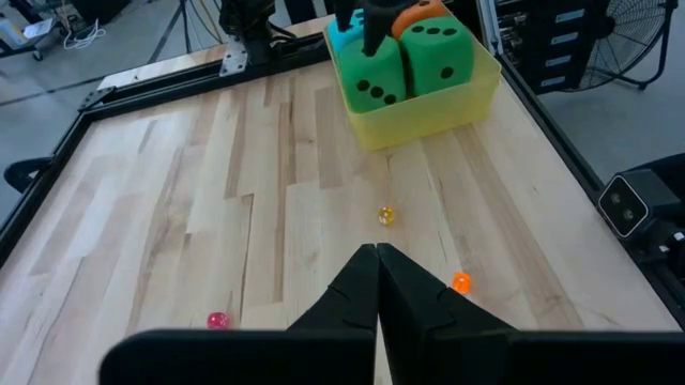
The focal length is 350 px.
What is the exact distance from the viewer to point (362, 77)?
1.369 ft

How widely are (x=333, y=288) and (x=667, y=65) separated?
7.666 feet

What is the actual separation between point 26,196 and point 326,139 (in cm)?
48.4

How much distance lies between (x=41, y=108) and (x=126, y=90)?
3187mm

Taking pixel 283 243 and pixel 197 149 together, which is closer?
pixel 283 243

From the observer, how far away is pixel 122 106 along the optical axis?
0.65 m

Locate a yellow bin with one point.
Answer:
(428, 111)

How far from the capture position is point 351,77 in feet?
1.37

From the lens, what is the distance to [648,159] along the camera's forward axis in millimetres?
1385

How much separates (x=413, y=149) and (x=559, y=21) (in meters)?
0.41

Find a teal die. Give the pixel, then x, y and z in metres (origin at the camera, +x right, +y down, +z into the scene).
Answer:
[345,37], at (0.000, -0.218, 0.477)

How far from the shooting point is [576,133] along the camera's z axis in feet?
5.06

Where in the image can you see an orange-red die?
[412,14]

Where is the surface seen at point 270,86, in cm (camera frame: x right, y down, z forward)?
(-13.2, -19.3, 60.8)

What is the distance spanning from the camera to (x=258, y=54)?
23.85 inches

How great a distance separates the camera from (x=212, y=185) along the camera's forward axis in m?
0.48

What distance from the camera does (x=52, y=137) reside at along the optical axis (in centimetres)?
259.7

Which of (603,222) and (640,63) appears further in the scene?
(640,63)

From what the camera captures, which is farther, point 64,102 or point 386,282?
point 64,102

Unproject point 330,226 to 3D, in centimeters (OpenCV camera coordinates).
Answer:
(-1.7, 3.4, 39.1)
